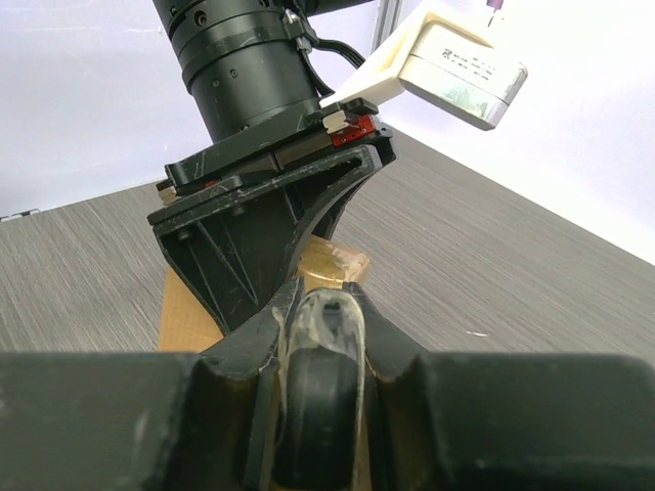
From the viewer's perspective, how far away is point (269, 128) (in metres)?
0.157

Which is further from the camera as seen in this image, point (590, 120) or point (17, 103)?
point (590, 120)

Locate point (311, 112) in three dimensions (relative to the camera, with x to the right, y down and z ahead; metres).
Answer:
(-0.007, -0.051, 0.154)

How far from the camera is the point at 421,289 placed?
457mm

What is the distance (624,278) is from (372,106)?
542 mm

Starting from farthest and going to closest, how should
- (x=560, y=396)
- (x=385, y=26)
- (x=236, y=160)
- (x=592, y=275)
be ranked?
(x=385, y=26)
(x=592, y=275)
(x=236, y=160)
(x=560, y=396)

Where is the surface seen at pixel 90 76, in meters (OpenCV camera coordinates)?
(-0.294, -0.208, 0.489)

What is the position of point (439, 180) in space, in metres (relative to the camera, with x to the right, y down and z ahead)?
(0.184, -0.108, 0.668)

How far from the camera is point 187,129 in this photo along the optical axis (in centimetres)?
61.7

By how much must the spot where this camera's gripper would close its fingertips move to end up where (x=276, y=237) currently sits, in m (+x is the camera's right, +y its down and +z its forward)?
(-0.019, -0.021, 0.018)

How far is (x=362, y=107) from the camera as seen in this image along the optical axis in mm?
153

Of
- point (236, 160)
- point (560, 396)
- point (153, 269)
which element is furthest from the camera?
point (153, 269)

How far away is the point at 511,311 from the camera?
450 mm

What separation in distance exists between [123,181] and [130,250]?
0.201 m

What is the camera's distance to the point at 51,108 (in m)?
0.480

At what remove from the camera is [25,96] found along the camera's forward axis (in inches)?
17.94

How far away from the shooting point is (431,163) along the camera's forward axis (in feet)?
2.349

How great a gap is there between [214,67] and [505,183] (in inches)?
25.42

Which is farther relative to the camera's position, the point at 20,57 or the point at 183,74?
the point at 20,57

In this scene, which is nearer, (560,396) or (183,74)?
(560,396)

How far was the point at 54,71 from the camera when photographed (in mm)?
462

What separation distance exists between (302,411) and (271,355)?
0.012 meters

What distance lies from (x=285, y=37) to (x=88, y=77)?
1.415 ft

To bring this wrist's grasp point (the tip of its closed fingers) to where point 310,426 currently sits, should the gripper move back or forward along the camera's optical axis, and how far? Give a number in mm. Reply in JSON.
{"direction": "back", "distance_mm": 73}

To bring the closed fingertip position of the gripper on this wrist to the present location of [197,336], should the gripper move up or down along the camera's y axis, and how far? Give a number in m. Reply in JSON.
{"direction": "down", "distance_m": 0.027}

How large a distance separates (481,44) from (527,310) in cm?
38.5

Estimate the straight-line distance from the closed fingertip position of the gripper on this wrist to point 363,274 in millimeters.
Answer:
64
